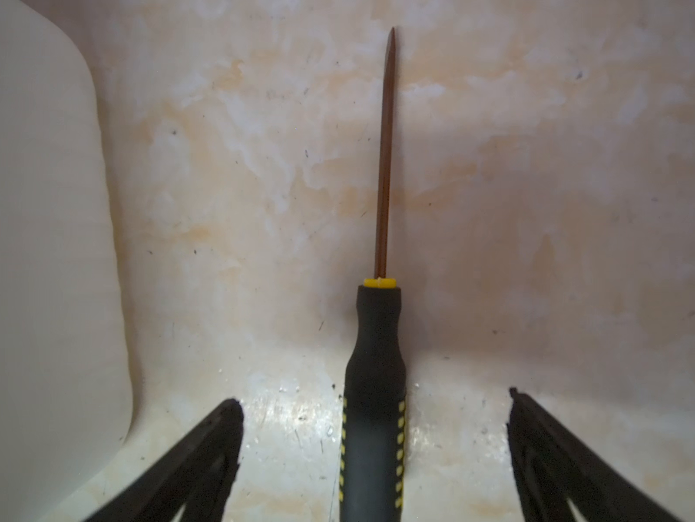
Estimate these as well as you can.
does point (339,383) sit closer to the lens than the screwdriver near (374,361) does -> no
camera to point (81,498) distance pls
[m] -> about 0.184 meters
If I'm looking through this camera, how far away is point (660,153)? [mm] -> about 92 millimeters
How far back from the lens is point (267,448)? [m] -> about 0.147 meters
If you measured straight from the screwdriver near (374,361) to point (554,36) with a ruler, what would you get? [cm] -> about 13.0 centimeters
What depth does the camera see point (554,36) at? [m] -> about 0.099 meters
